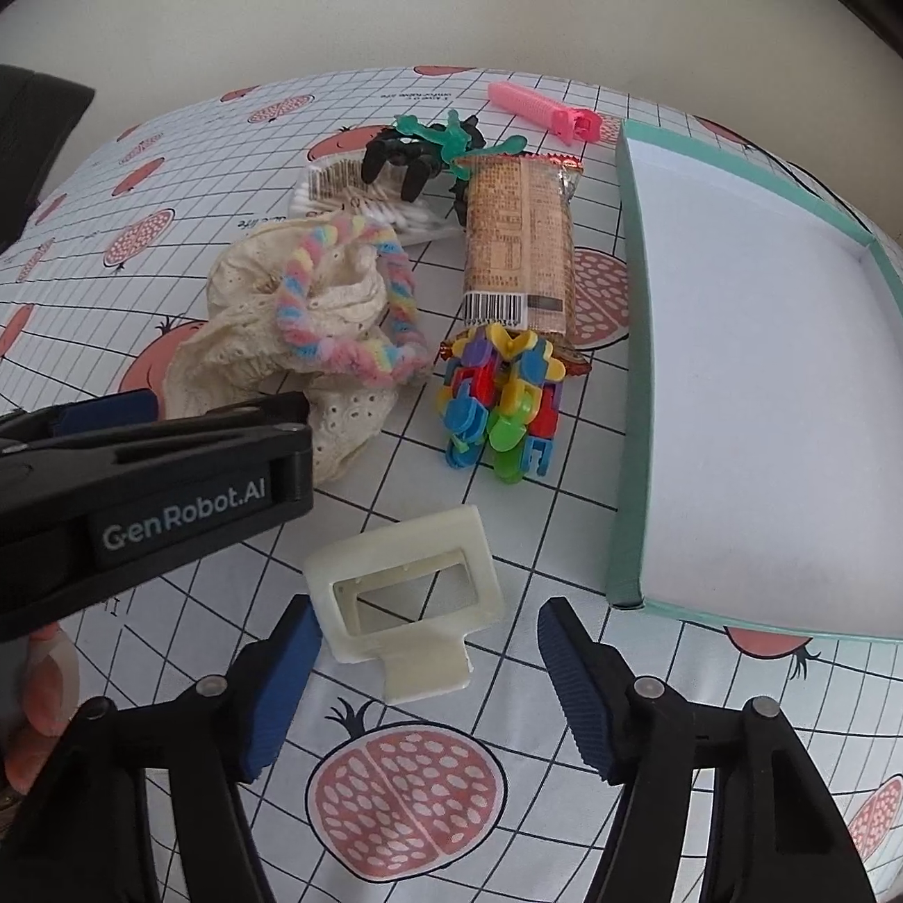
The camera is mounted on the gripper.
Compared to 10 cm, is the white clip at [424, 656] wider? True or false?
False

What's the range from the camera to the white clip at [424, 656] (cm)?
About 10.7 cm

